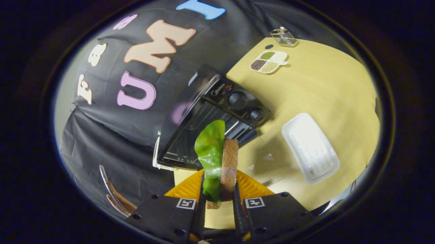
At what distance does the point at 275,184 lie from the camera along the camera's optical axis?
198 mm

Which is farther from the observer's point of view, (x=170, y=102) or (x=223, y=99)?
(x=170, y=102)

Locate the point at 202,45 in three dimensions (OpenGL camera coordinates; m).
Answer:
(-0.098, 0.517, -0.456)

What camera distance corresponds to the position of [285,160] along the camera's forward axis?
21.3cm

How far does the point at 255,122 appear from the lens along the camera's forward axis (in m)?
0.254

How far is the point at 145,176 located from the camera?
67.5 centimetres

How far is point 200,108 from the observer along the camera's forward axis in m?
0.204

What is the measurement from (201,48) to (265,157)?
26.20 inches

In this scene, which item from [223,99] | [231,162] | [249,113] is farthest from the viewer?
[249,113]

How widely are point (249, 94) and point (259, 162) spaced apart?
191mm

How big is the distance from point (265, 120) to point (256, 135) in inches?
2.26

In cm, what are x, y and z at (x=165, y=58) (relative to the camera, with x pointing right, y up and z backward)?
(-30.7, 43.6, -44.9)

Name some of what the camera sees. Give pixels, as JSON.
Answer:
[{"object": "sandwich", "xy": [220, 159]}, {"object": "oven", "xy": [210, 118]}]

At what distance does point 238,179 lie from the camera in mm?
107

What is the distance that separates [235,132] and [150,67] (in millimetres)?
625

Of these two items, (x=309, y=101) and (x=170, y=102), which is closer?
(x=309, y=101)

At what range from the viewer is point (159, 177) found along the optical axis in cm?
75.3

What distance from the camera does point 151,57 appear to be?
406mm
